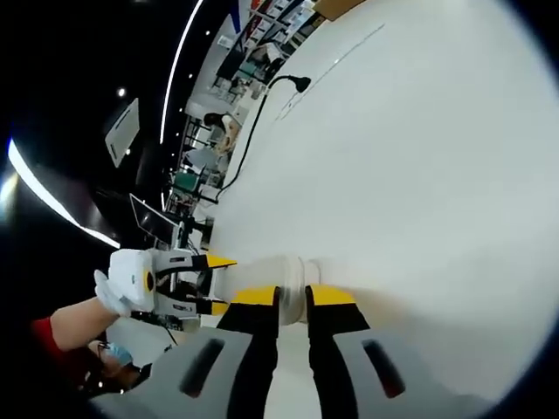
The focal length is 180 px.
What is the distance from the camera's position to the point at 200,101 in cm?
490.1

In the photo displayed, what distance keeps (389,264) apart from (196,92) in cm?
664.7

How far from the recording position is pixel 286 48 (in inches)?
127.39

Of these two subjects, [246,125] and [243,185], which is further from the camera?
[246,125]

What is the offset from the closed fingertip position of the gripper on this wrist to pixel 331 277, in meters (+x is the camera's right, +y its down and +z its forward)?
(0.021, 0.002, 0.006)

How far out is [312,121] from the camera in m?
0.248

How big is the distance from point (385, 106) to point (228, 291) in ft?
0.943

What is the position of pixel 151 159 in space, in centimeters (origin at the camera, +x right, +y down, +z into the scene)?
(-152.4, -48.5, 157.8)

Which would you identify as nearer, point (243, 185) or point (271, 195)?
point (271, 195)

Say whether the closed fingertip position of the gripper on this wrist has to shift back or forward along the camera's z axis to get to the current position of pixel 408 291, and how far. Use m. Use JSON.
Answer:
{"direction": "back", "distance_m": 0.047}

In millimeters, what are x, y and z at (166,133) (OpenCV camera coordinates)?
(-3834, -2183, 4507)

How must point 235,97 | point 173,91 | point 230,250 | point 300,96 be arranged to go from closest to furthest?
point 300,96, point 230,250, point 173,91, point 235,97

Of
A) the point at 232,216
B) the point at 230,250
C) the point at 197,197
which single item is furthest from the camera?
the point at 197,197

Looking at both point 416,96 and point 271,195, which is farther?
point 271,195

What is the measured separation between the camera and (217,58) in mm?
4157

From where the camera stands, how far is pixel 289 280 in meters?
0.116

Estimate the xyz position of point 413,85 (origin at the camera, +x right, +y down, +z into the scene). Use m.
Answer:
(0.110, -0.105, 0.111)

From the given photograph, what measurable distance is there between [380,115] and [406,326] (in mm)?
166

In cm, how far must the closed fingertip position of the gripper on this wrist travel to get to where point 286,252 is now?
7.1

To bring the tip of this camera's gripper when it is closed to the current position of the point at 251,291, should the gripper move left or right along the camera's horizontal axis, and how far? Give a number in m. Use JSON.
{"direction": "left", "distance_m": 0.033}

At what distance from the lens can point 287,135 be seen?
31.0cm

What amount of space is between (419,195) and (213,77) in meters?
6.508

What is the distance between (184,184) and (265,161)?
1.718 m

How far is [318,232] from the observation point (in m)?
0.165

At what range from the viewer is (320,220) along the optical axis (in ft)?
0.553

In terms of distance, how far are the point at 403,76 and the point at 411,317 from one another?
0.199 meters

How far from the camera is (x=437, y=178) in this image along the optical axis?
86 millimetres
